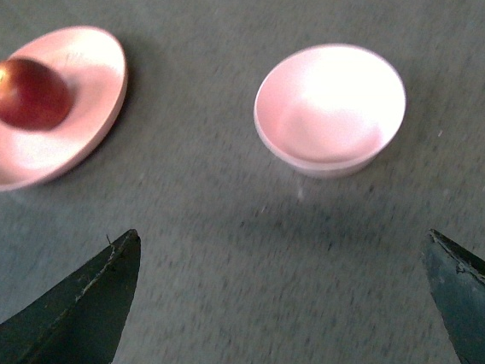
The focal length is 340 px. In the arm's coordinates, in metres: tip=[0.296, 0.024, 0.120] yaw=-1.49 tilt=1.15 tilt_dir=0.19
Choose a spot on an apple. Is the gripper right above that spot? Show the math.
Apple: at (26, 94)
Going straight down, the gripper lands at: (320, 332)
Gap right in the picture ≈ -0.269 m
Gap up in the picture ≈ 0.213 m
Picture right, in the arm's axes = (cos(yaw), sin(yaw)) = (cos(-1.49), sin(-1.49)) = (0.081, -0.997)
Picture up, in the arm's axes = (-sin(yaw), cos(yaw)) = (0.997, 0.081)
Move = gap right * picture right + gap up * picture up = -0.269 * (0.081, -0.997) + 0.213 * (0.997, 0.081) = (0.191, 0.285) m
Target = tip + move = (0.296, 0.024) + (0.191, 0.285) = (0.487, 0.309) m
Length of the move = sqrt(0.191^2 + 0.285^2) = 0.343 m
Lined up (within 0.02 m)? 0.343 >= 0.02, so no
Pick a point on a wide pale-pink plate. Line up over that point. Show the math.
Wide pale-pink plate: at (18, 158)
Going straight down, the gripper lands at: (320, 332)
Gap right in the picture ≈ -0.311 m
Gap up in the picture ≈ 0.178 m
Picture right, in the arm's axes = (cos(yaw), sin(yaw)) = (cos(-1.49), sin(-1.49)) = (0.081, -0.997)
Picture up, in the arm's axes = (-sin(yaw), cos(yaw)) = (0.997, 0.081)
Move = gap right * picture right + gap up * picture up = -0.311 * (0.081, -0.997) + 0.178 * (0.997, 0.081) = (0.152, 0.324) m
Target = tip + move = (0.296, 0.024) + (0.152, 0.324) = (0.448, 0.348) m
Length of the move = sqrt(0.152^2 + 0.324^2) = 0.358 m
Lined up to begin with (within 0.02 m)? 0.358 >= 0.02, so no
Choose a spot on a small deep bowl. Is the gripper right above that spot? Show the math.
Small deep bowl: at (331, 103)
Going straight down, the gripper lands at: (320, 332)
Gap right in the picture ≈ 0.031 m
Gap up in the picture ≈ 0.188 m
Picture right, in the arm's axes = (cos(yaw), sin(yaw)) = (cos(-1.49), sin(-1.49)) = (0.081, -0.997)
Picture up, in the arm's axes = (-sin(yaw), cos(yaw)) = (0.997, 0.081)
Move = gap right * picture right + gap up * picture up = 0.031 * (0.081, -0.997) + 0.188 * (0.997, 0.081) = (0.190, -0.016) m
Target = tip + move = (0.296, 0.024) + (0.190, -0.016) = (0.486, 0.008) m
Length of the move = sqrt(0.190^2 + (-0.016)^2) = 0.191 m
Lined up (within 0.02 m)? 0.191 >= 0.02, so no
